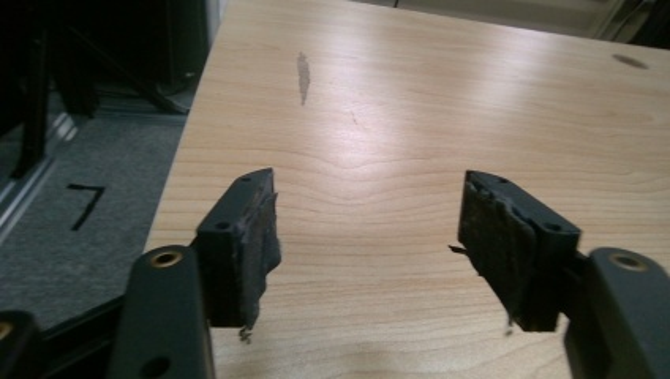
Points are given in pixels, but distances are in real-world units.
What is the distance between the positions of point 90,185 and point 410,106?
1020 millimetres

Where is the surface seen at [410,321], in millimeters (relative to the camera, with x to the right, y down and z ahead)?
(30, 52, 134)

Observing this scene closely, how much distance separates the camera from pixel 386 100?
0.869 ft

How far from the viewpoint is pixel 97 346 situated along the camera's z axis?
0.195ft

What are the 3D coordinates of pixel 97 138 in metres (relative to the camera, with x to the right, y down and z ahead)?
(-0.768, -0.165, 1.103)

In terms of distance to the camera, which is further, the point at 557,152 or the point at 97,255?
the point at 97,255

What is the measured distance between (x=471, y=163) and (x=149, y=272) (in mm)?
204

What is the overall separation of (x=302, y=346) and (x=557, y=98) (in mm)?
350

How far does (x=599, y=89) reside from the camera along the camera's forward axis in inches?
15.20

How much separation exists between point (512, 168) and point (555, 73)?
0.823 ft

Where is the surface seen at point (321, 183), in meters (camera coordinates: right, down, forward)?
(-0.006, -0.003, 0.182)

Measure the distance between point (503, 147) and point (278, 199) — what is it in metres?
0.17

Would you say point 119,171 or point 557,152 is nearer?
point 557,152

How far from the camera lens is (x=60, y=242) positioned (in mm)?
822

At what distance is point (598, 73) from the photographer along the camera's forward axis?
432 millimetres

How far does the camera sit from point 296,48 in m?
0.30

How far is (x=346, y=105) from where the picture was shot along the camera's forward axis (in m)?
0.25

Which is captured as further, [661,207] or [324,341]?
[661,207]

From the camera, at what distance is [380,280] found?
14.5 cm

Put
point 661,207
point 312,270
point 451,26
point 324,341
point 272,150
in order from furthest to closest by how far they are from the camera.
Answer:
point 451,26 > point 661,207 > point 272,150 > point 312,270 > point 324,341

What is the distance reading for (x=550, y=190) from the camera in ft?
0.71

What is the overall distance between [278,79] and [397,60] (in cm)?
13.2

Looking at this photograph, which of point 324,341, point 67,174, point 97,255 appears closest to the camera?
point 324,341
